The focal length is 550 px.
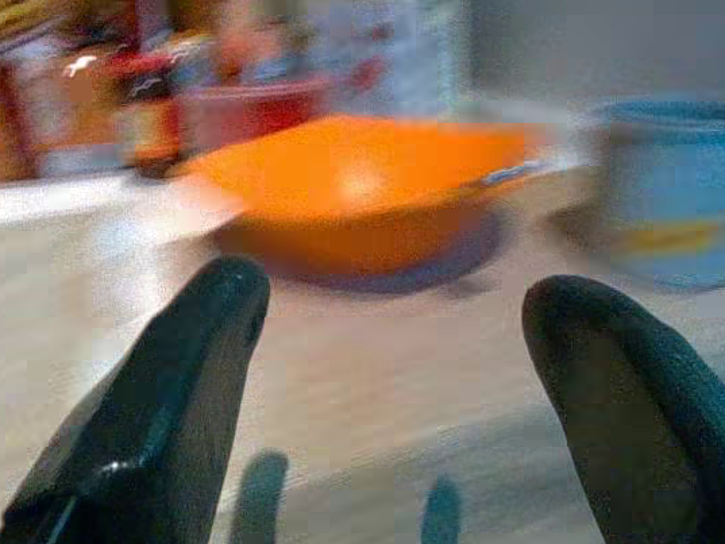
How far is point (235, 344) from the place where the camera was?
0.09 meters

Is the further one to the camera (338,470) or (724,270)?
(724,270)

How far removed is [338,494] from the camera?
0.19 m

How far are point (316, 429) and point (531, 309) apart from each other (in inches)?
4.53

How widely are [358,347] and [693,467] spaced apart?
0.18 metres

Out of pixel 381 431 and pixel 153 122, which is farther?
pixel 153 122

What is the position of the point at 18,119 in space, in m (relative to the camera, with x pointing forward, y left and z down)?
(0.479, 0.307, -0.136)

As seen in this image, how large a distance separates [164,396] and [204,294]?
0.083ft

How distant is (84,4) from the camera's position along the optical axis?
1.511ft

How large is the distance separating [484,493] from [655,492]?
15.8 centimetres

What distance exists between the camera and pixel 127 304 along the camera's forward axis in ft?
0.94

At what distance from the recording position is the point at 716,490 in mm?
59

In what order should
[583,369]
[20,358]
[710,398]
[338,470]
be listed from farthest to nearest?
[20,358] → [338,470] → [583,369] → [710,398]

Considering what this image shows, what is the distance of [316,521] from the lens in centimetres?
19.0

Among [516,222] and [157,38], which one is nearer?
[516,222]

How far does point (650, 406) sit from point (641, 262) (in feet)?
0.73

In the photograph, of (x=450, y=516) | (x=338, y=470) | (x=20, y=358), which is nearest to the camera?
(x=338, y=470)

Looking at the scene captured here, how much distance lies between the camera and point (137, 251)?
0.35 meters

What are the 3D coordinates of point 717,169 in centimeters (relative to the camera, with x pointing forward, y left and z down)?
(23.9, -15.7, -4.5)

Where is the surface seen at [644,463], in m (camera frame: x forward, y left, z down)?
(0.070, -0.036, 0.024)

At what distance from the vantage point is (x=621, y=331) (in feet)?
0.26

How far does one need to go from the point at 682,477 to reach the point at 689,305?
227 millimetres

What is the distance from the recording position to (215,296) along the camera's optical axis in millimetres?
86
